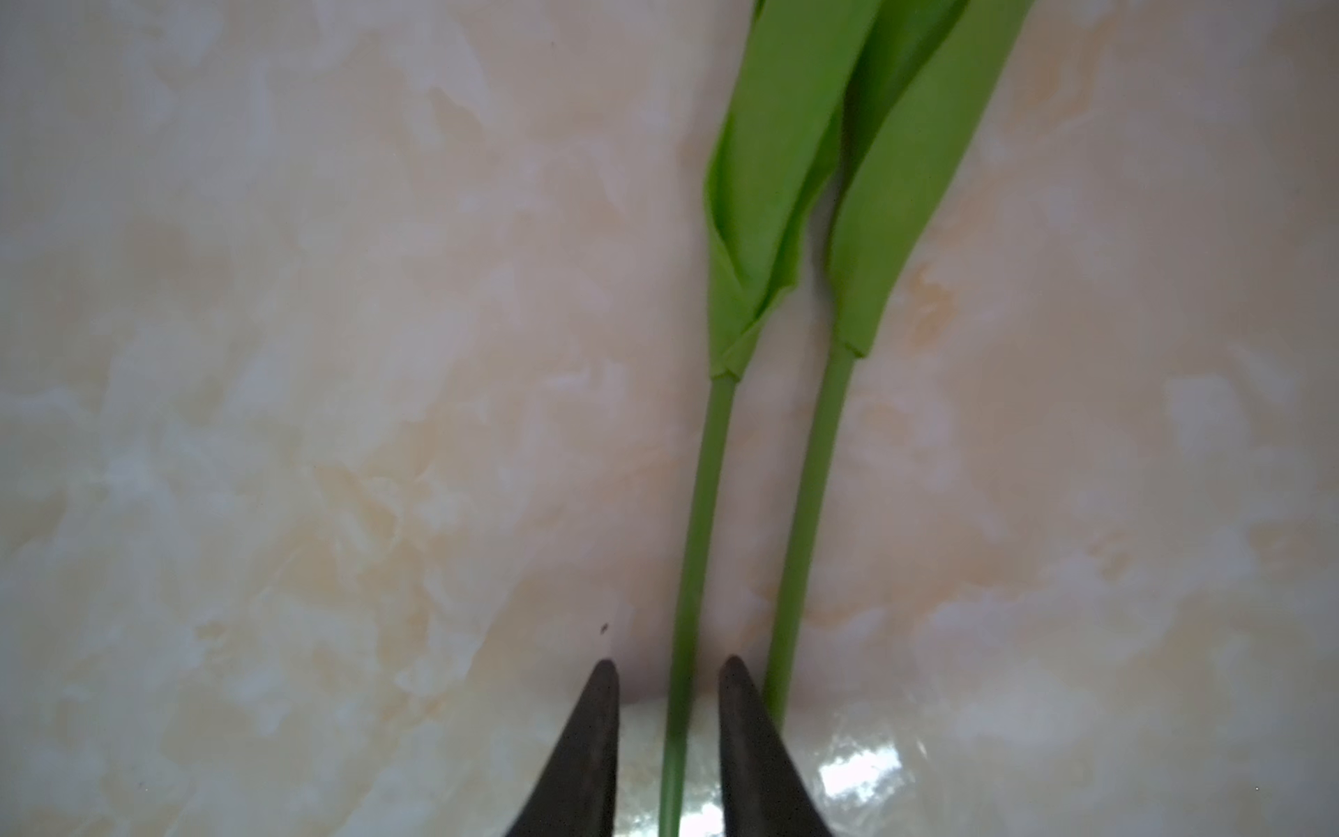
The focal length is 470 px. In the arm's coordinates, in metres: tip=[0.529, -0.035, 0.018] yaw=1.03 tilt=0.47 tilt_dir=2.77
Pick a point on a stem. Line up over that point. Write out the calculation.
Stem: pixel (722, 385)
Where the gripper would land: (661, 682)
Offset right in the picture ~ 0.013 m
Offset up in the picture ~ 0.057 m
Picture right, in the arm's axes = (cos(yaw), sin(yaw)) = (cos(1.03), sin(1.03)) = (0.515, 0.857)
Picture up, in the arm's axes = (-sin(yaw), cos(yaw)) = (-0.857, 0.515)
Move = offset right * picture right + offset up * picture up = 0.013 * (0.515, 0.857) + 0.057 * (-0.857, 0.515) = (-0.042, 0.040) m
Goal = tip + move = (0.529, -0.035) + (-0.042, 0.040) = (0.487, 0.005) m
Length of the move = sqrt((-0.042)**2 + 0.040**2) = 0.058 m
Lined up to begin with (within 0.02 m)? 0.058 >= 0.02, so no
